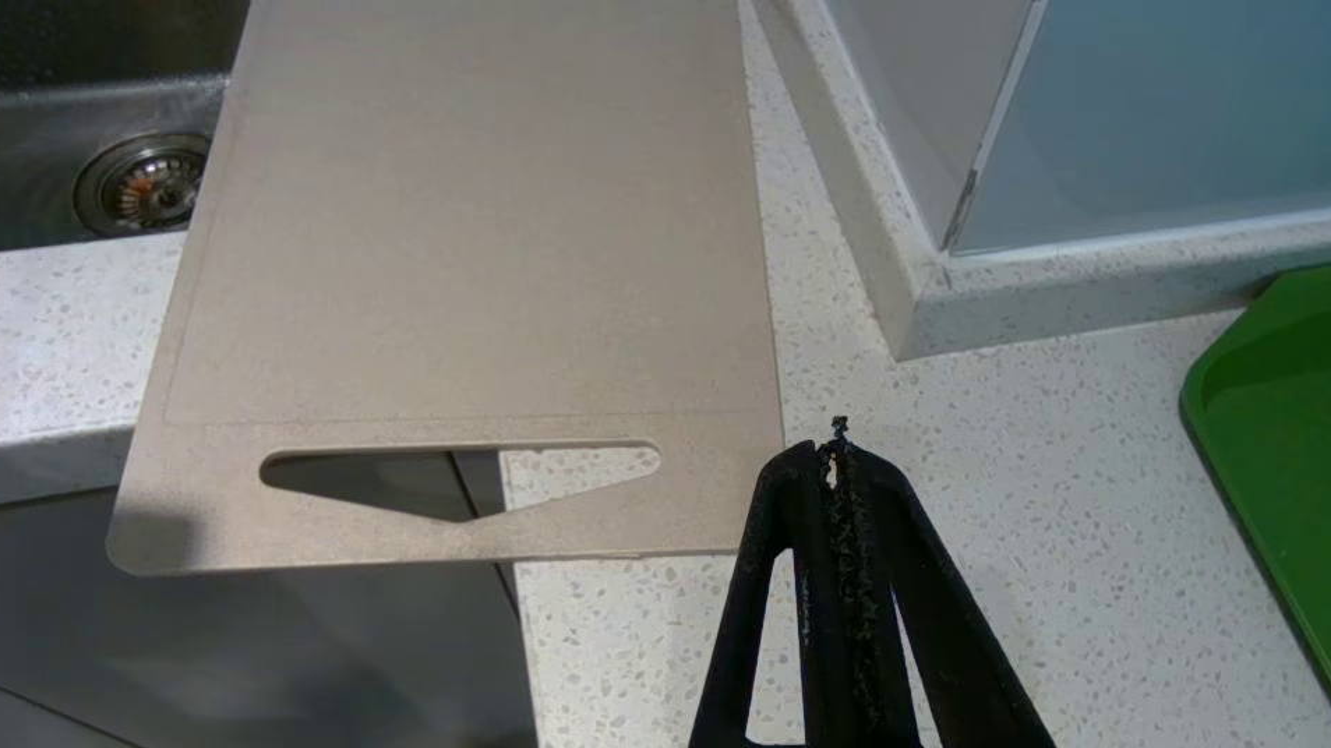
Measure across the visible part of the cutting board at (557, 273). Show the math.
True size ~ 24.9 cm
Edge pixels: (174, 289), (764, 265)
Size in the image = sqrt((764 - 174)**2 + (289 - 265)**2) = 590 px
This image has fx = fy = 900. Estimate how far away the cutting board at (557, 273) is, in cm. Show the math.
Depth = focal length * true size / size in the image = 900 * 24.9 / 590 = 38.0 cm
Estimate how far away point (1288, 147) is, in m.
0.35
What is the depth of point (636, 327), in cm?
38.1
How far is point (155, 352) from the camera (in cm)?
35.3
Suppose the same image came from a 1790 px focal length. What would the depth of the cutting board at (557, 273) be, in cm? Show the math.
Depth = focal length * true size / size in the image = 1790 * 24.9 / 590 = 75.5 cm
